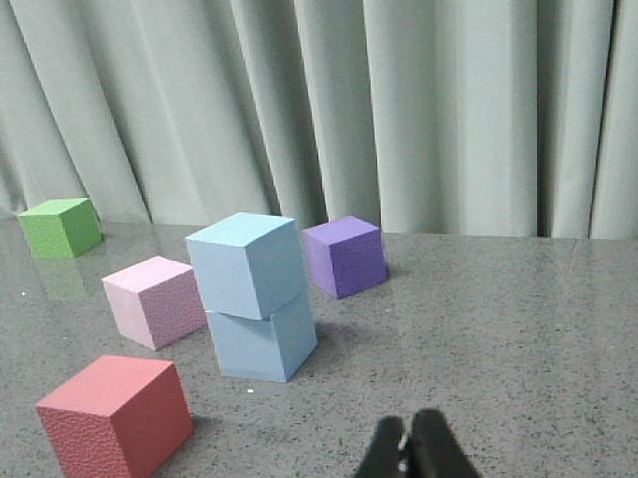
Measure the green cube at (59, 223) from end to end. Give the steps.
Real size ≈ 8.1 cm
Endpoints: (52, 199), (71, 258)
Apparent size = √((71 - 52)² + (258 - 199)²) = 62 px
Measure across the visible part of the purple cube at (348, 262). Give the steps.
Real size ≈ 8.0 cm
Endpoints: (335, 220), (357, 292)
Apparent size = √((357 - 335)² + (292 - 220)²) = 75 px
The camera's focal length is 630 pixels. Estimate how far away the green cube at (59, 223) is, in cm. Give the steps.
Depth = focal length × real size / apparent size = 630 × 8.1 / 62 = 82.3 cm
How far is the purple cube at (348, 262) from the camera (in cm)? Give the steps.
Depth = focal length × real size / apparent size = 630 × 8.0 / 75 = 67.2 cm
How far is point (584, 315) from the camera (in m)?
0.557
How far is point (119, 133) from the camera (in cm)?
88.2
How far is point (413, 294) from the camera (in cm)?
62.6
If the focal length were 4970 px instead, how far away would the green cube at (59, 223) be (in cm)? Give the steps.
Depth = focal length × real size / apparent size = 4970 × 8.1 / 62 = 649.3 cm
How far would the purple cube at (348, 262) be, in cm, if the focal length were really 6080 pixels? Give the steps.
Depth = focal length × real size / apparent size = 6080 × 8.0 / 75 = 648.5 cm
